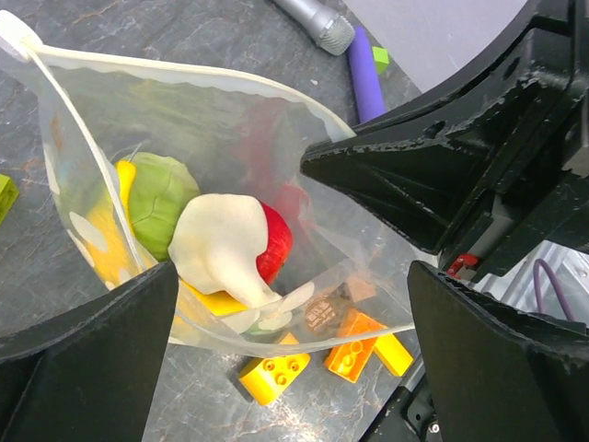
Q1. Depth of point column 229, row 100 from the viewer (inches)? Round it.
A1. Estimated at 8 in.

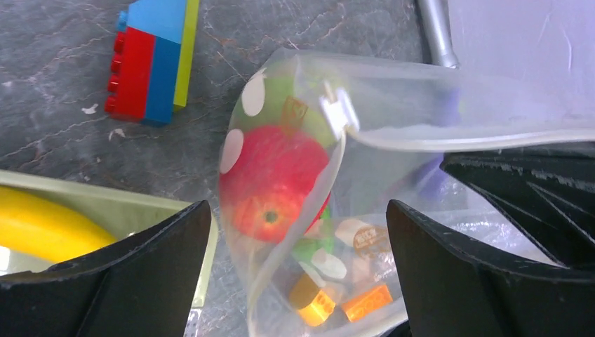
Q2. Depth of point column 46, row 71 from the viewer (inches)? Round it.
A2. Estimated at 8 in.

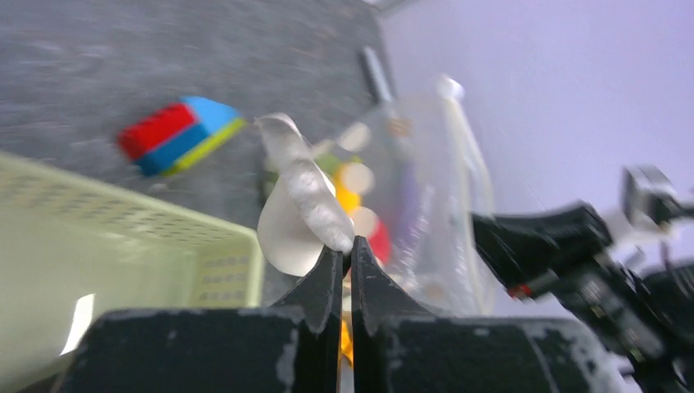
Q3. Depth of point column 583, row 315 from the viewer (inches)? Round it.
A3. Estimated at 13 in.

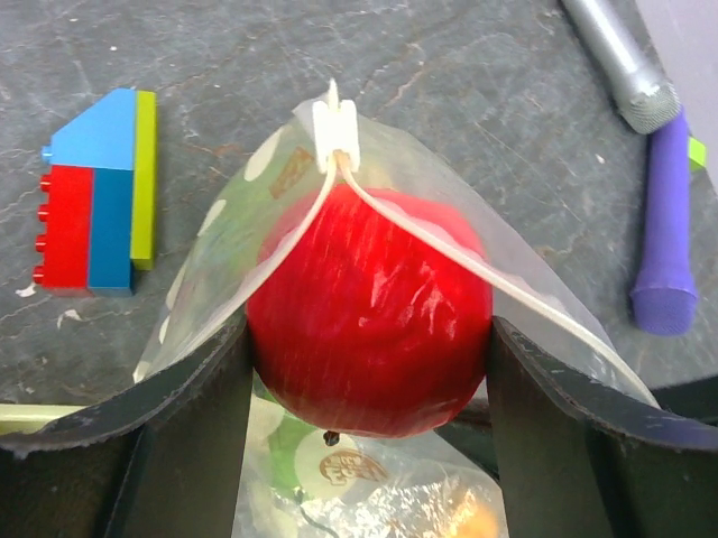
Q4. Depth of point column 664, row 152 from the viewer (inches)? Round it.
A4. Estimated at 17 in.

